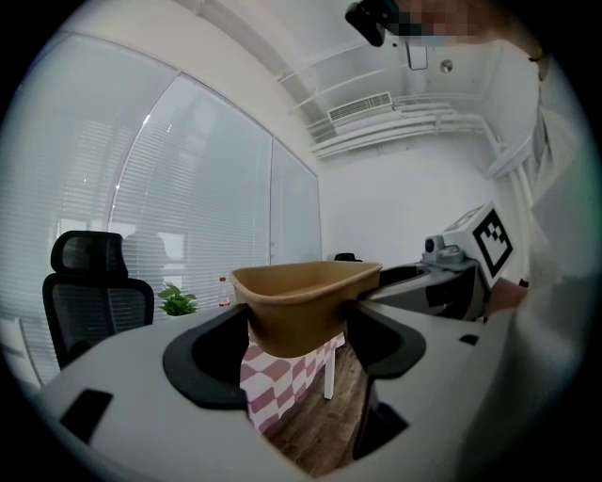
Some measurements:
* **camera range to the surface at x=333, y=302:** 9 centimeters
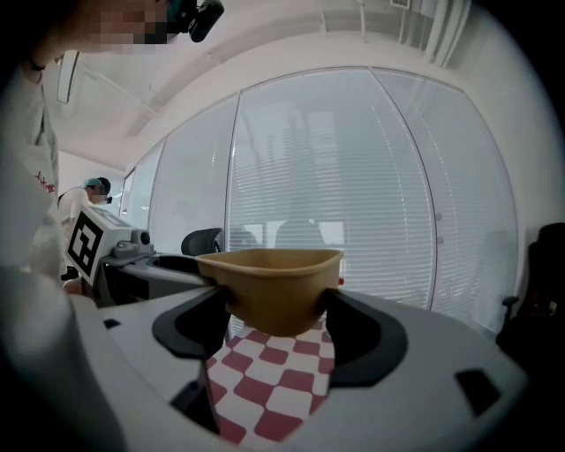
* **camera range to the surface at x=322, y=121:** 61 centimeters
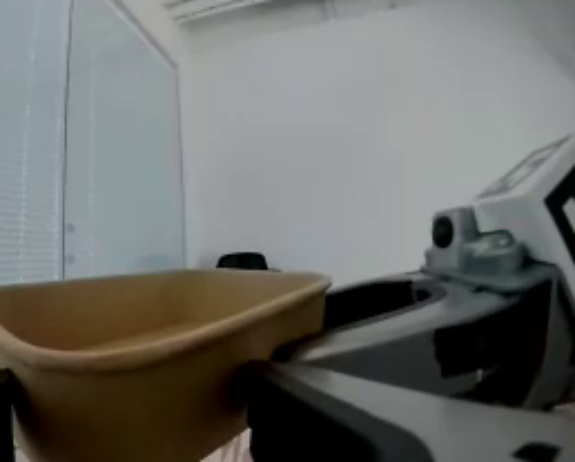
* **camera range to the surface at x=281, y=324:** 11 centimeters
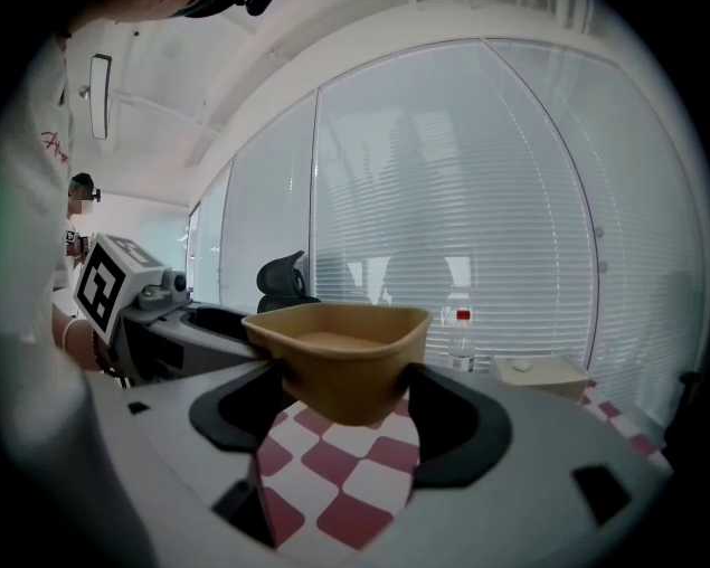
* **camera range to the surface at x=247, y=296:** 99 centimeters
